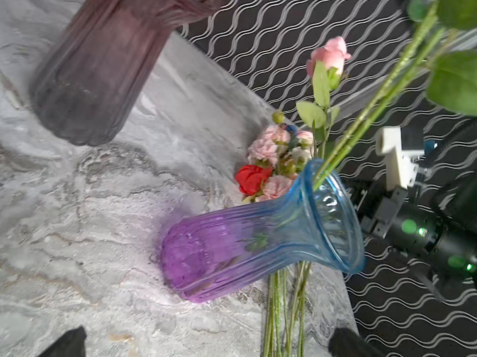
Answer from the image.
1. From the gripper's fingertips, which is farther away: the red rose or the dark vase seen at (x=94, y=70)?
the red rose
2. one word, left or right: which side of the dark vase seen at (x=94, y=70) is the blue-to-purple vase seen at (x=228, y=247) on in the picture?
right
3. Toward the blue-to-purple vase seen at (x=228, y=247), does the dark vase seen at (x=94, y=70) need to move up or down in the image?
down
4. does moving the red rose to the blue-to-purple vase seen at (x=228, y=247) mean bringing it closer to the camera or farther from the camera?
closer
